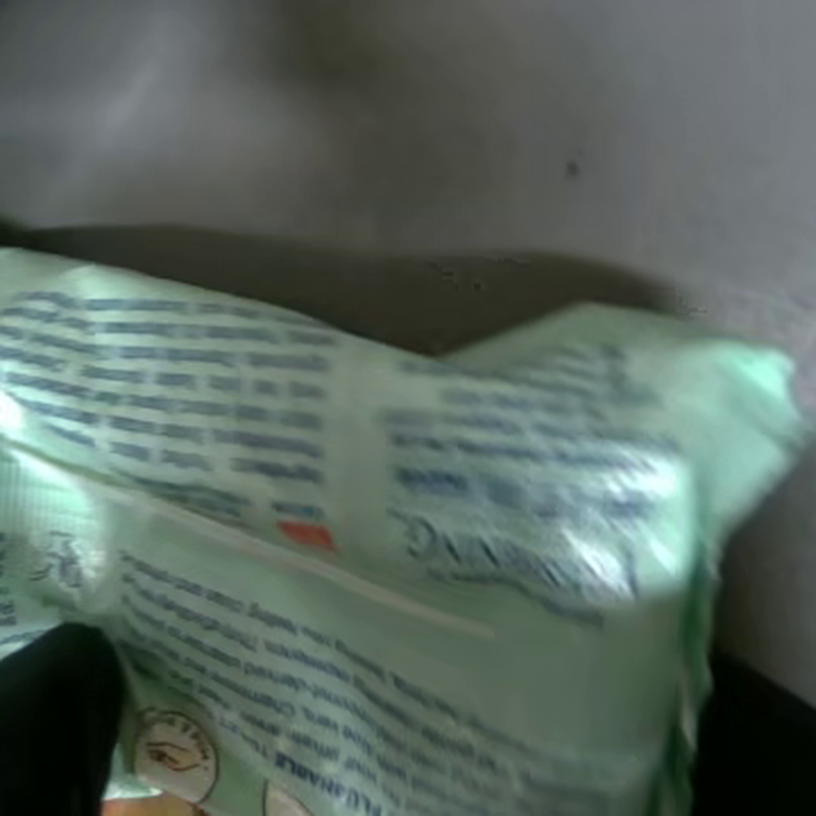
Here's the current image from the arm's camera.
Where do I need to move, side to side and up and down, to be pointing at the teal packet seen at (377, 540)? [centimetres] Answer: 0.0 cm left; 2.0 cm up
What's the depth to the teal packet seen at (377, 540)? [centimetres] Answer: 8.7 cm
